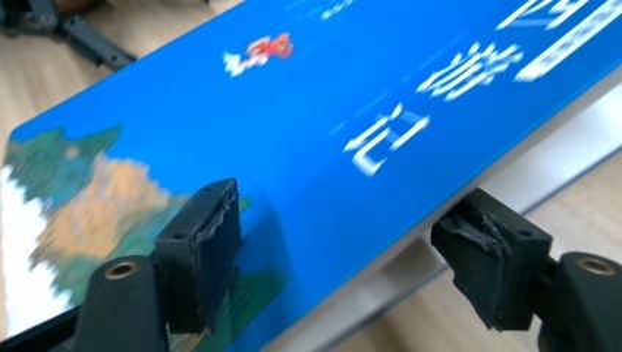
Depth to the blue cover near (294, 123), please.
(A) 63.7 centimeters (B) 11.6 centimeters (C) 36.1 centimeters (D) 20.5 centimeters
(B) 11.6 centimeters
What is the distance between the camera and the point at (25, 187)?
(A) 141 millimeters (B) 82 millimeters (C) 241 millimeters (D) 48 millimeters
(A) 141 millimeters
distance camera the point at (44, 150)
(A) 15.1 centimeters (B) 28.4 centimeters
(A) 15.1 centimeters
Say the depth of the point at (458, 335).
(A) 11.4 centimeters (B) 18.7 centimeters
(A) 11.4 centimeters
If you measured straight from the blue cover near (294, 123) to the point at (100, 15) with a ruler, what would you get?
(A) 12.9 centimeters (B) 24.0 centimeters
(B) 24.0 centimeters
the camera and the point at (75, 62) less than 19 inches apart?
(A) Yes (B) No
(A) Yes
